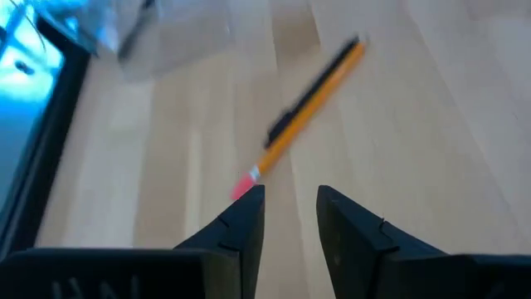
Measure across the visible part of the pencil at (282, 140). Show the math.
Real span ≈ 19.1 cm
Endpoints: (233, 199), (364, 45)
Span in pixels = √((364 - 233)² + (199 - 45)²) = 202 px
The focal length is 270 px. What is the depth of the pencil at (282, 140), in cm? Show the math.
Depth = focal length × real span / span in pixels = 270 × 19.1 / 202 = 25.5 cm
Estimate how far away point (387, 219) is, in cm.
18.9
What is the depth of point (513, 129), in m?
0.197
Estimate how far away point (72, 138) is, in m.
0.294
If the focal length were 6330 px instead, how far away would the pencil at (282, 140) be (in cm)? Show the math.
Depth = focal length × real span / span in pixels = 6330 × 19.1 / 202 = 598.5 cm
